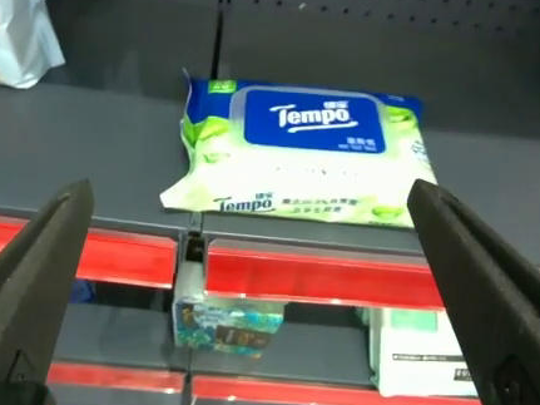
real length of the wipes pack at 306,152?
roughly 17.2 centimetres
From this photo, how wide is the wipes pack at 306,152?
roughly 10.0 centimetres
